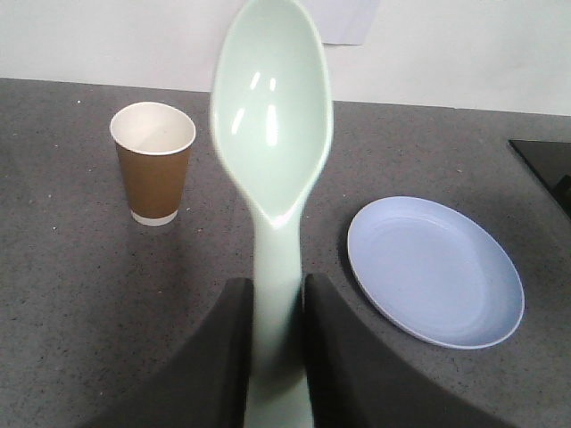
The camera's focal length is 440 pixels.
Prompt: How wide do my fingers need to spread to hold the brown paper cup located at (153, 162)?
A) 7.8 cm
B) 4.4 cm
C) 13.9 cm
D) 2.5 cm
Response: A

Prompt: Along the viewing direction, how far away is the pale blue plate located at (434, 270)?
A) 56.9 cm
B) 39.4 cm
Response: A

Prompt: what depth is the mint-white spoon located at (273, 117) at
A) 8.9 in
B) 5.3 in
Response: B

